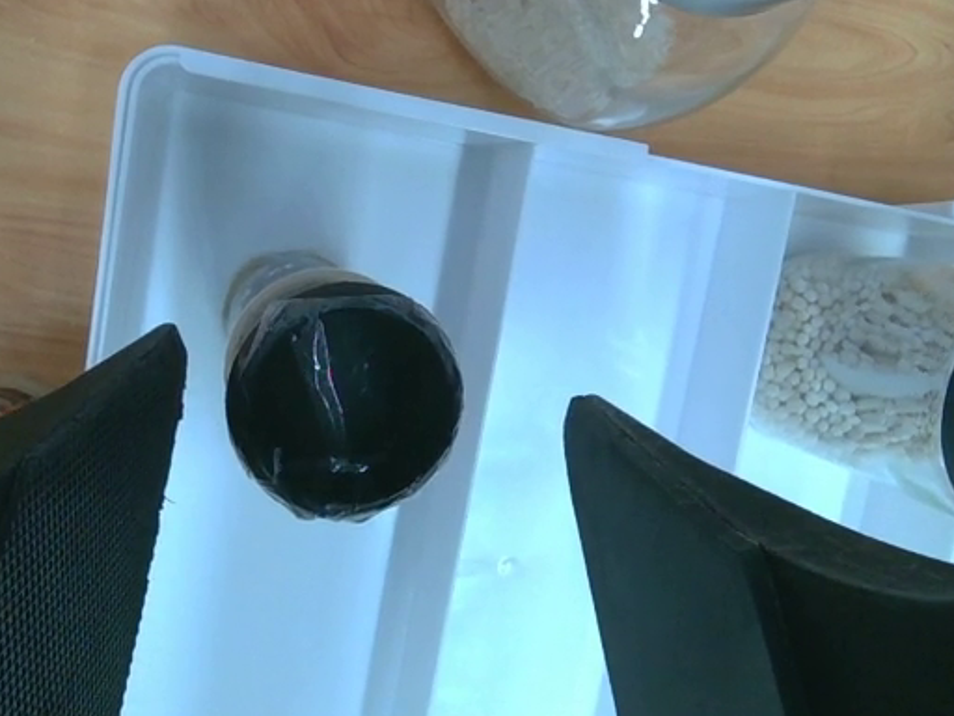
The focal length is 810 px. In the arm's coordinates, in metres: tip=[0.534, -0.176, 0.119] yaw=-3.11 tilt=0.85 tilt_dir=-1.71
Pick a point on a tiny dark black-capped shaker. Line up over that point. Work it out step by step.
Tiny dark black-capped shaker: pixel (343, 377)
Where the gripper would land: (373, 402)
Offset right in the picture ≈ -0.008 m
Offset up in the picture ≈ 0.006 m
Picture right, in the arm's axes = (cos(yaw), sin(yaw)) = (cos(-3.11), sin(-3.11)) = (-1.000, -0.032)
Picture up, in the arm's axes = (-sin(yaw), cos(yaw)) = (0.032, -1.000)
Move = offset right · picture right + offset up · picture up = -0.008 · (-1.000, -0.032) + 0.006 · (0.032, -1.000) = (0.008, -0.006) m
Target = tip + move = (0.534, -0.176) + (0.008, -0.006) = (0.542, -0.182) m
Length of the move = √(0.008² + (-0.006)²) = 0.010 m
Lined up before moving (within 0.02 m)? 0.010 < 0.02, so yes
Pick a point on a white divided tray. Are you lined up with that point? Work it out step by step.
White divided tray: pixel (394, 629)
Where the gripper would land: (373, 402)
Offset right in the picture ≈ 0.028 m
Offset up in the picture ≈ -0.090 m
Picture right, in the arm's axes = (cos(yaw), sin(yaw)) = (cos(-3.11), sin(-3.11)) = (-1.000, -0.032)
Picture up, in the arm's axes = (-sin(yaw), cos(yaw)) = (0.032, -1.000)
Move = offset right · picture right + offset up · picture up = 0.028 · (-1.000, -0.032) + (-0.090) · (0.032, -1.000) = (-0.031, 0.089) m
Target = tip + move = (0.534, -0.176) + (-0.031, 0.089) = (0.503, -0.087) m
Length of the move = √((-0.031)² + 0.089²) = 0.094 m
Lined up (within 0.02 m)? 0.094 ≥ 0.02, so no
